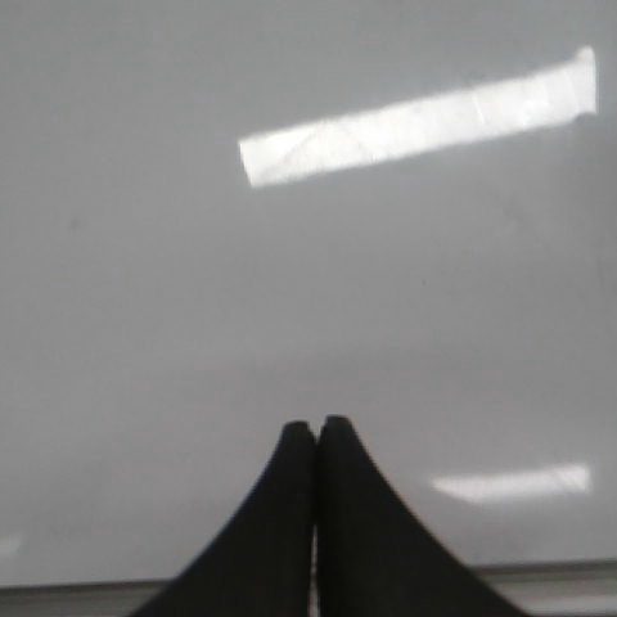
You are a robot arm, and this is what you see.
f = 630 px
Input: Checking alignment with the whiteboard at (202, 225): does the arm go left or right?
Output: left
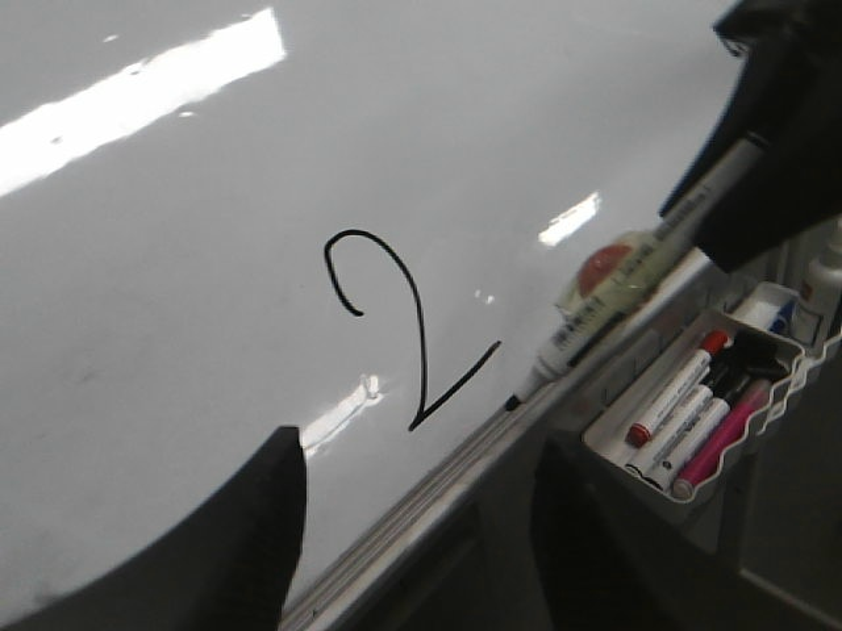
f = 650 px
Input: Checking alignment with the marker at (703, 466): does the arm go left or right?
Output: right
